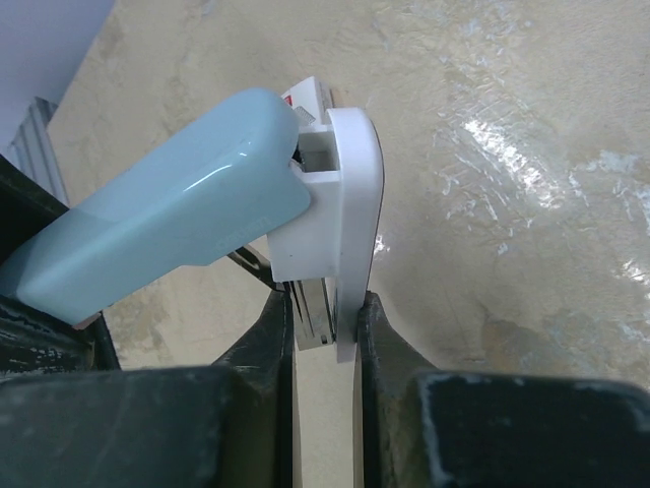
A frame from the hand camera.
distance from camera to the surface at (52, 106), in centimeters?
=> 50.3
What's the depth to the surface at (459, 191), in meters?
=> 0.195
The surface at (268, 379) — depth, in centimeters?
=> 7.7
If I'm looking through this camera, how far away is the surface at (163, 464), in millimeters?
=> 38
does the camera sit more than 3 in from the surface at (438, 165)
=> yep
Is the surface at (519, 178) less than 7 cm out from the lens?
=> nope
